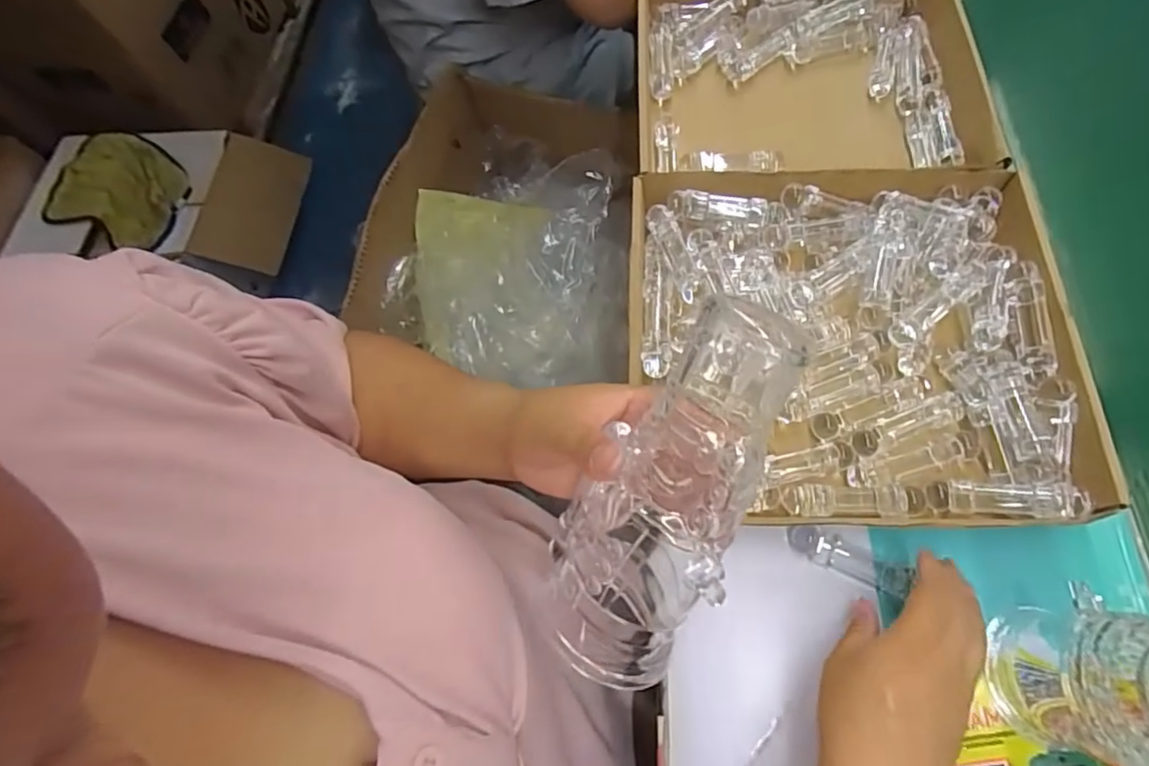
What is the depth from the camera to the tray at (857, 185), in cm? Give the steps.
Edge pixels: (628, 338), (1083, 341)
Real size across the view ≈ 34.4 cm
Apparent size = √((1083 - 628)² + (341 - 338)²) = 455 px
Focal length ≈ 580 px
Distance from the camera = focal length × real size / apparent size = 580 × 34.4 / 455 = 43.9 cm
